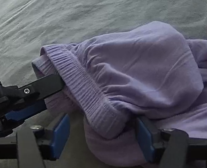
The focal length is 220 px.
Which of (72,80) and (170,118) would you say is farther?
(72,80)

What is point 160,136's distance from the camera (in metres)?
0.10

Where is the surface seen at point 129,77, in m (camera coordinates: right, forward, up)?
(0.017, 0.149, 0.004)

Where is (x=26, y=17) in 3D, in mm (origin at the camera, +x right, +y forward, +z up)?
(-163, 439, 138)

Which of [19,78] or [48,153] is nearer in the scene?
[48,153]

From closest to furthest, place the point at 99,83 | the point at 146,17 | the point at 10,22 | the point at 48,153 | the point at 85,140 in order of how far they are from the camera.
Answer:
the point at 48,153 < the point at 99,83 < the point at 85,140 < the point at 146,17 < the point at 10,22

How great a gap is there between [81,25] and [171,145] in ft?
0.85

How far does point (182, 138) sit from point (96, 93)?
0.08 m

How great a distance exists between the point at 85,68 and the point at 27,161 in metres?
0.11

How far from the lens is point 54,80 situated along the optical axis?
18.1 centimetres

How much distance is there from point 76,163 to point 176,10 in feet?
0.63

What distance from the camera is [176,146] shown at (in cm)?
8.1

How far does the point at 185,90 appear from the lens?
129 millimetres

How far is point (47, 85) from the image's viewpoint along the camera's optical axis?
0.18 m

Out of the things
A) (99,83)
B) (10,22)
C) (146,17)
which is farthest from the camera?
(10,22)

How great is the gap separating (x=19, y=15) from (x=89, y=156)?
0.40 m

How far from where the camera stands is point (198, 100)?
0.14m

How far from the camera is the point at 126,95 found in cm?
14.3

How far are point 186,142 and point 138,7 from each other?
0.22 metres

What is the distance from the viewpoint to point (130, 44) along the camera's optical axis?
0.511 ft

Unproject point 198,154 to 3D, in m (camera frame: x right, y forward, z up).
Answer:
(0.040, 0.086, -0.030)

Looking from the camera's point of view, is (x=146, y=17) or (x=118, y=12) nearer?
(x=146, y=17)

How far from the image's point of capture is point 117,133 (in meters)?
0.14
